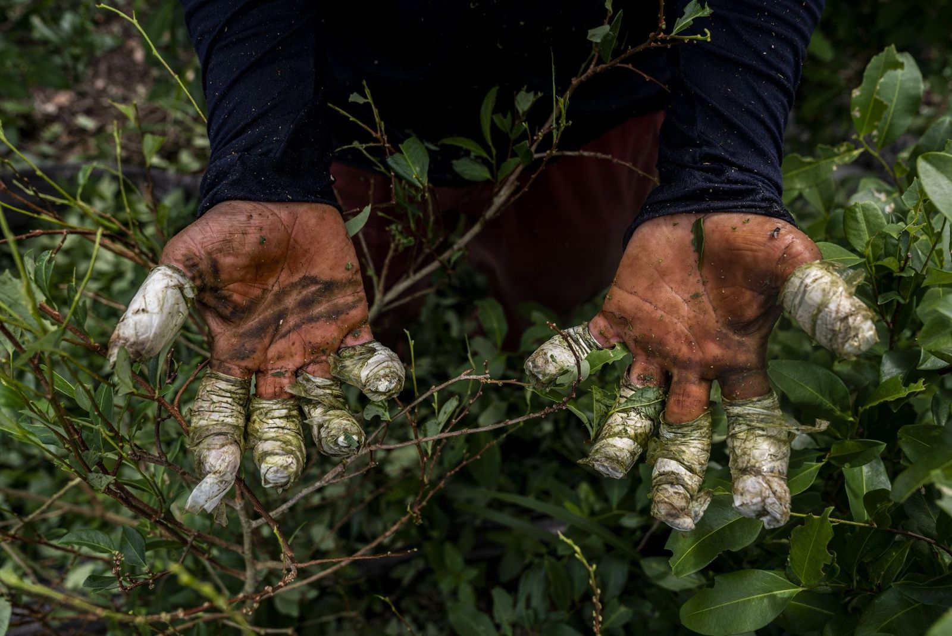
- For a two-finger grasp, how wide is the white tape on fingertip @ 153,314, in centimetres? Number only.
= 2.7
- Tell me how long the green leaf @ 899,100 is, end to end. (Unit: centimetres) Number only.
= 5.9
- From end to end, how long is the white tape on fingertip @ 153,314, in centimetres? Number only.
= 5.6
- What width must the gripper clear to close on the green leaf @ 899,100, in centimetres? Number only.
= 2.7
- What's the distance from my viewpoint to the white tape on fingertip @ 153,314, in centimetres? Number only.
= 47.3
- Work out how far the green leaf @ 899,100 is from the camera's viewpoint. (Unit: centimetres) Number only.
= 59.3
